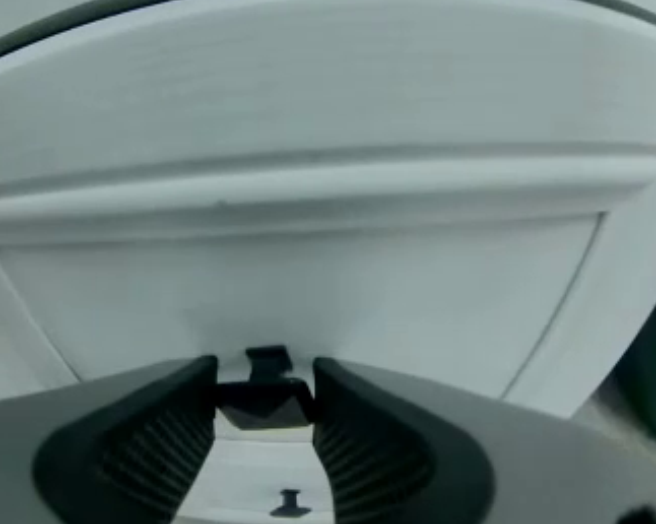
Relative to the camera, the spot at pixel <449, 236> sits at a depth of 9.9cm.
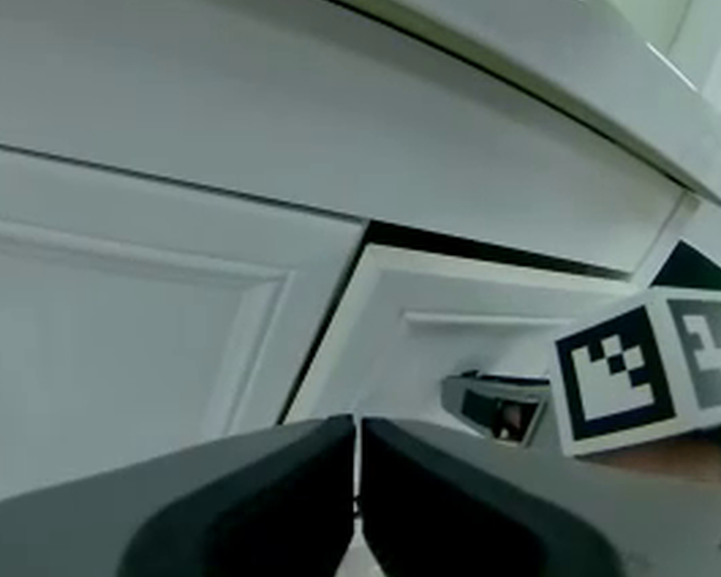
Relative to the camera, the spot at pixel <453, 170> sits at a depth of 20.9cm.
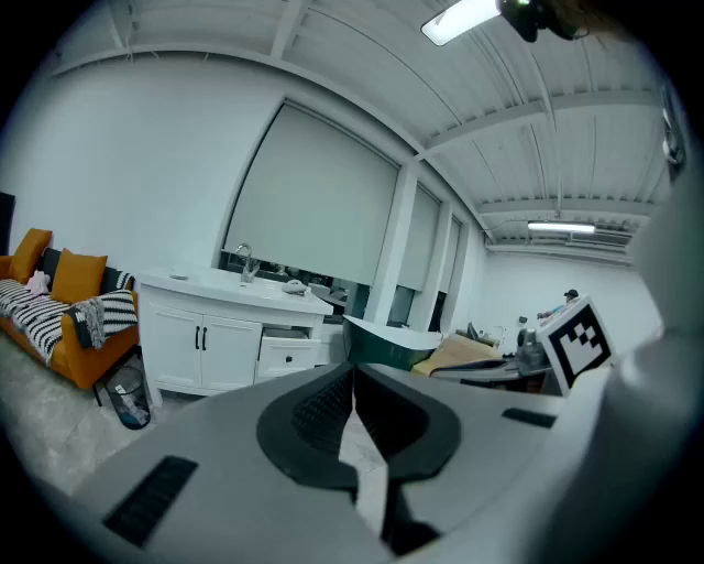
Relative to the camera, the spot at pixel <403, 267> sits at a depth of 224.9cm.
